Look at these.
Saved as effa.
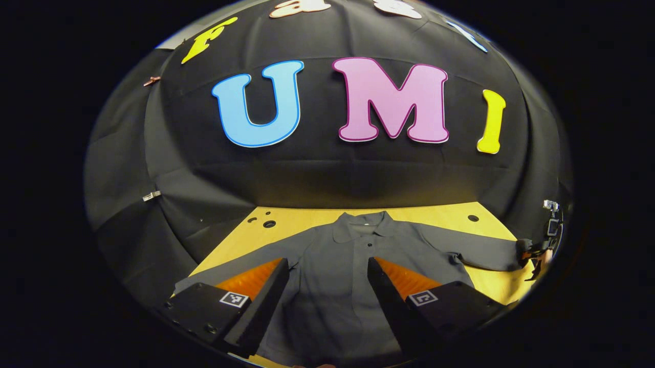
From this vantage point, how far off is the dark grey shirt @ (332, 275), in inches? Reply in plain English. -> Measured from the camera, the dark grey shirt @ (332, 275) is 14.1 in away.
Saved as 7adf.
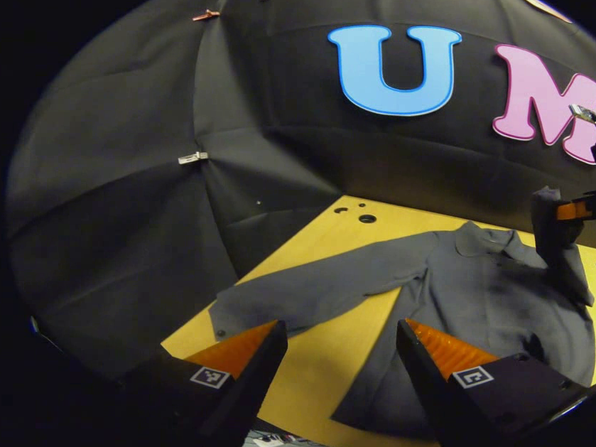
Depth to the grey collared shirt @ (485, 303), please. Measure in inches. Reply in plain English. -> In this image, the depth of the grey collared shirt @ (485, 303) is roughly 11.5 in.
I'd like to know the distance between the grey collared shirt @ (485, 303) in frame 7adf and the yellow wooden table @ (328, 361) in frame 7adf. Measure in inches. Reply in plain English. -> The distance of the grey collared shirt @ (485, 303) in frame 7adf from the yellow wooden table @ (328, 361) in frame 7adf is about 12.3 in.
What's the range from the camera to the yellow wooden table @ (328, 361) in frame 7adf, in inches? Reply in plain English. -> The range from the camera to the yellow wooden table @ (328, 361) in frame 7adf is 10.8 in.
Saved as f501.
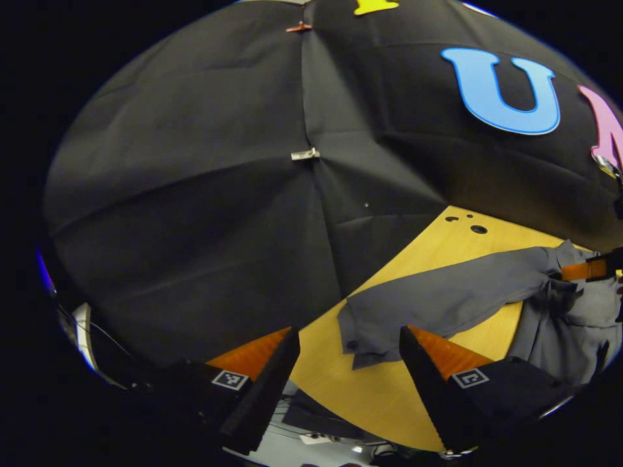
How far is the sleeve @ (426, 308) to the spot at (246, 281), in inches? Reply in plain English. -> The distance separating the sleeve @ (426, 308) and the spot at (246, 281) is roughly 20.5 in.
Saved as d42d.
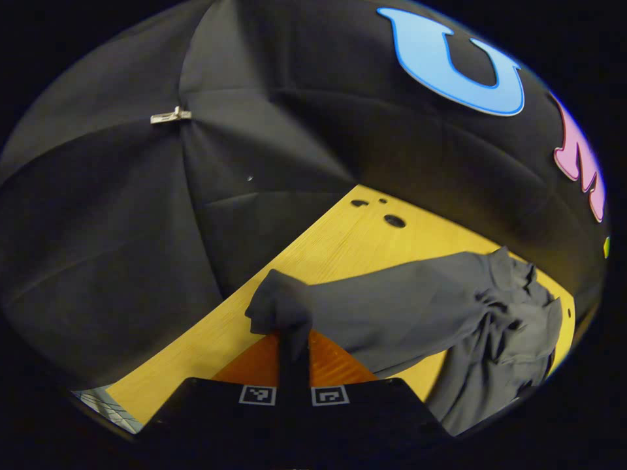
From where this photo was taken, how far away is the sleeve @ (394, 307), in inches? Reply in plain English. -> The depth of the sleeve @ (394, 307) is 10.2 in.
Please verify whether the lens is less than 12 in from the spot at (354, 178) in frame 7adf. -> No.
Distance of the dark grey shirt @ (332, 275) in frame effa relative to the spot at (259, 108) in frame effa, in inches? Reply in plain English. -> distance from the spot at (259, 108) in frame effa to the dark grey shirt @ (332, 275) in frame effa is roughly 23.2 in
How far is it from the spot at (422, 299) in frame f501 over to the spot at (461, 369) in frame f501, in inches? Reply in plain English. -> Taking depth into account, the spot at (422, 299) in frame f501 and the spot at (461, 369) in frame f501 are 10.8 in apart.
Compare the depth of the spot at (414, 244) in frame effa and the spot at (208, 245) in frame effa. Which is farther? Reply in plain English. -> Depth comparison of the spot at (414, 244) in frame effa and the spot at (208, 245) in frame effa: the farther is the spot at (208, 245) in frame effa.
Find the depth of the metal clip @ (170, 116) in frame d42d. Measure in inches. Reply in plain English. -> Seen from the camera, the metal clip @ (170, 116) in frame d42d lies at a depth of 12.5 in.
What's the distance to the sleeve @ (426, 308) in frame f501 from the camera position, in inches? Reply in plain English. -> The z-distance from the camera to the sleeve @ (426, 308) in frame f501 is 11.3 in.
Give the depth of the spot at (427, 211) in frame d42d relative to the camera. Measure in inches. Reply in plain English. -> The depth of the spot at (427, 211) in frame d42d is 20.4 in.
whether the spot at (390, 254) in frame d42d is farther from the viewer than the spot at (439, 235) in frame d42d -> No.
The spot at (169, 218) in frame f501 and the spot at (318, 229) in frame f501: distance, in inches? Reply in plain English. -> The distance of the spot at (169, 218) in frame f501 from the spot at (318, 229) in frame f501 is about 18.4 in.
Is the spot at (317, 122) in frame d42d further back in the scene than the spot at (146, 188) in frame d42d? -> Yes.
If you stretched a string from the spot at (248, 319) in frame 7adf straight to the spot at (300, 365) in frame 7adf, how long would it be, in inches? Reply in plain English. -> The distance of the spot at (248, 319) in frame 7adf from the spot at (300, 365) in frame 7adf is about 5.4 in.
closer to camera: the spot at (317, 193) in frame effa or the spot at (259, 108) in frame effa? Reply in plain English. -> Between the spot at (317, 193) in frame effa and the spot at (259, 108) in frame effa, the one more in the foreground is the spot at (259, 108) in frame effa.
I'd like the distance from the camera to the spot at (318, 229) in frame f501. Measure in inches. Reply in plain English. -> The estimated depth of the spot at (318, 229) in frame f501 from the camera is 26.9 in.
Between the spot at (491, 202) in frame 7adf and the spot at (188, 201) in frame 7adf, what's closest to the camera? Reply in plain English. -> Of the spot at (491, 202) in frame 7adf and the spot at (188, 201) in frame 7adf, the one in front from the camera's view is the spot at (491, 202) in frame 7adf.
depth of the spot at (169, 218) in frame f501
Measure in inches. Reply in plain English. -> The camera depth at the spot at (169, 218) in frame f501 is 18.7 in.
